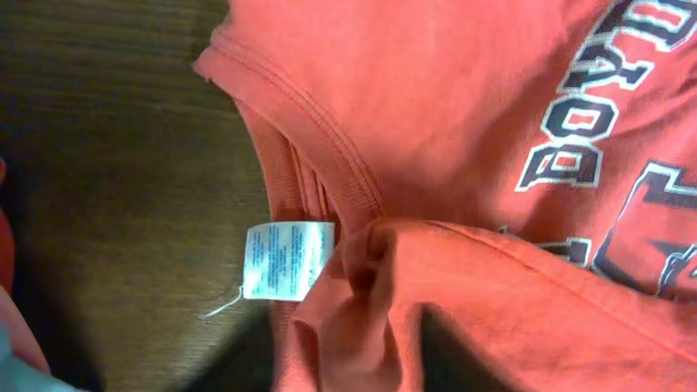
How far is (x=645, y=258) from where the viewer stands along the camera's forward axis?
0.499ft

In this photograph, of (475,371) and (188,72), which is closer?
(475,371)

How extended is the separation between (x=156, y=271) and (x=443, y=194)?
124 millimetres

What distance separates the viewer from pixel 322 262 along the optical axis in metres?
0.144

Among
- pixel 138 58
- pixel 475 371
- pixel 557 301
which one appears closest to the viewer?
pixel 475 371

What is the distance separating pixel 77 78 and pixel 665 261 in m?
0.266

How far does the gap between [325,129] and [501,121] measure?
0.235 feet

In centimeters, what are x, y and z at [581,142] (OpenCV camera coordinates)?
(9.4, -2.2, 14.2)

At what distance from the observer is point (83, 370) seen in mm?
144

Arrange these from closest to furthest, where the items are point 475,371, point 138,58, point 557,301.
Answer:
point 475,371 → point 557,301 → point 138,58

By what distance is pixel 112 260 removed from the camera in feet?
0.482

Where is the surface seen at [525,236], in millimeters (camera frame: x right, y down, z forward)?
(72, 16, 144)

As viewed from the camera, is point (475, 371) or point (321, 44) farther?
point (321, 44)

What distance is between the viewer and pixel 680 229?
0.154 metres

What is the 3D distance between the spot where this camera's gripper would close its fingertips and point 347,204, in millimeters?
56

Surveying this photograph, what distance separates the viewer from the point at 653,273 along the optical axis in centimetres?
15.2

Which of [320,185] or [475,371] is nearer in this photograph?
[475,371]

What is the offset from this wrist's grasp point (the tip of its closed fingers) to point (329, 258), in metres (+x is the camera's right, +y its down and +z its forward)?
(-0.007, -0.009, 0.045)

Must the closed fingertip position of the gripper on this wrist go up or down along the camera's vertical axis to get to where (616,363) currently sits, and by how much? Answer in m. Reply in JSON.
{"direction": "down", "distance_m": 0.034}

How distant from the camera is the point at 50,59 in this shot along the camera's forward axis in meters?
0.149

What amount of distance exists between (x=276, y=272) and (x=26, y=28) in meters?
0.149

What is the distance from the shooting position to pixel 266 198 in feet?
0.498

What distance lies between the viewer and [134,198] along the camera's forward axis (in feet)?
0.487

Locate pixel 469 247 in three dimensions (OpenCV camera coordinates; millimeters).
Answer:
(40, 17, 117)

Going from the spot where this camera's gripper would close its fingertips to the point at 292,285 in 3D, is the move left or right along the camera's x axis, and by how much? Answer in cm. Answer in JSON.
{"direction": "left", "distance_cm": 2.3}

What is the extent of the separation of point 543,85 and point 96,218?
192mm

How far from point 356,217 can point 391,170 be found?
0.024 meters
